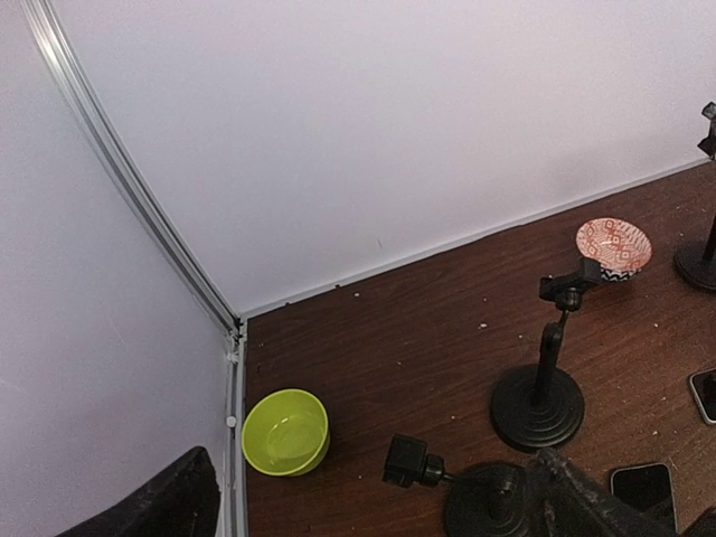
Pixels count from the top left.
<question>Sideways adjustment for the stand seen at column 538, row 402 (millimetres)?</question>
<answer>184 millimetres right.</answer>
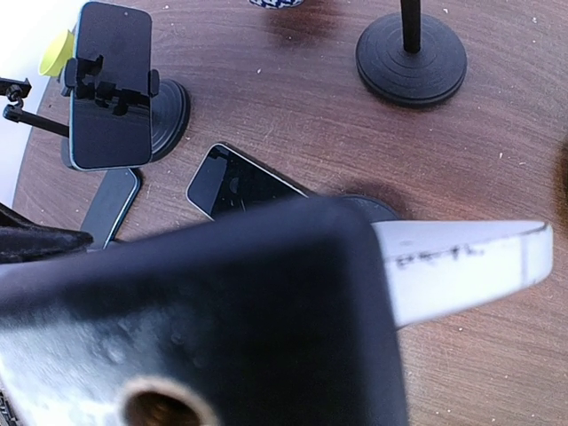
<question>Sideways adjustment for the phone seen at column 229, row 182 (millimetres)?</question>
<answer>62 millimetres left.</answer>
